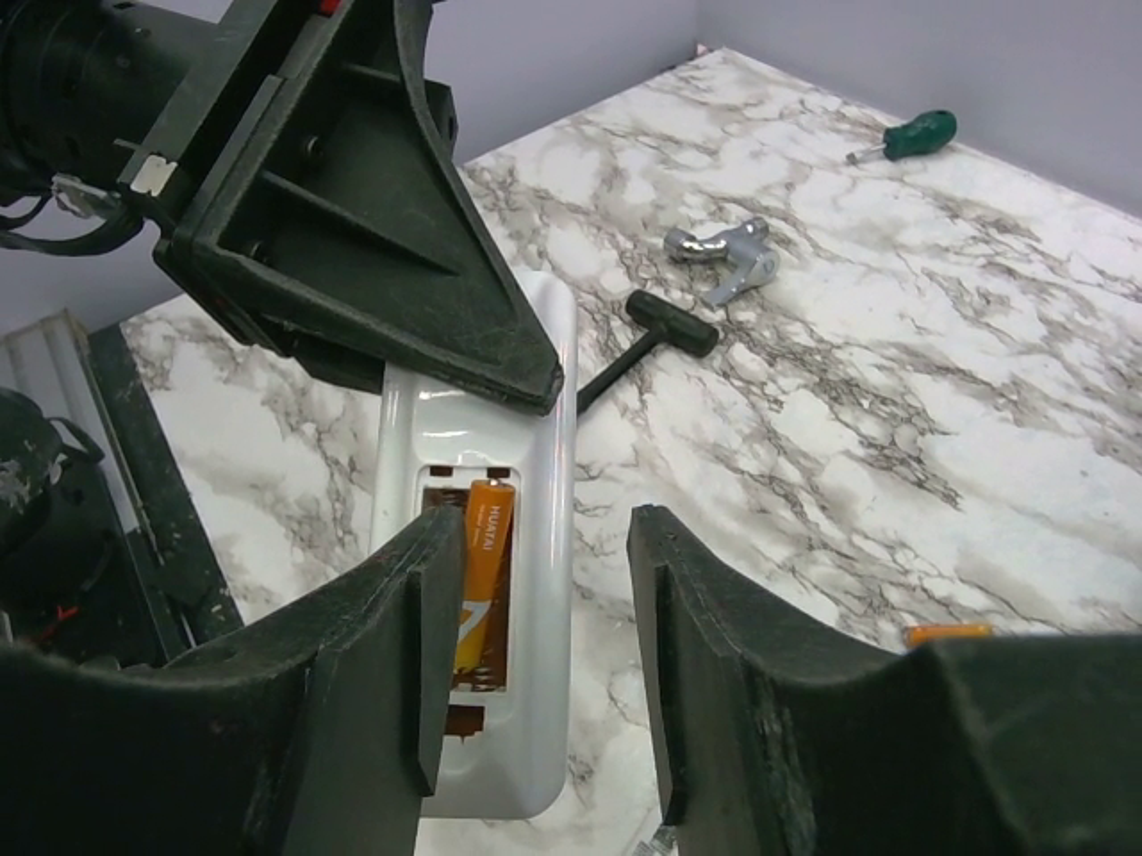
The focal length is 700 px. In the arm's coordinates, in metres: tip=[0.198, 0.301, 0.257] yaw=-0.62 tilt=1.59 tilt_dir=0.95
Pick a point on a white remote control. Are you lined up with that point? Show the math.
White remote control: pixel (534, 535)
Spot straight below the gripper: (556, 566)
Error right in the image ~ -0.005 m
Error up in the image ~ 0.005 m
Image right, in the arm's axes = (cos(yaw), sin(yaw)) = (cos(-0.62), sin(-0.62)) = (0.814, -0.581)
Image up, in the arm's axes = (-sin(yaw), cos(yaw)) = (0.581, 0.814)
Move = error right * image right + error up * image up = -0.005 * (0.814, -0.581) + 0.005 * (0.581, 0.814) = (-0.001, 0.007) m
Target = tip + move = (0.198, 0.301) + (-0.001, 0.007) = (0.197, 0.308) m
Length of the move = sqrt((-0.001)**2 + 0.007**2) = 0.007 m
Lined up (within 0.02 m)? 0.007 < 0.02, so yes
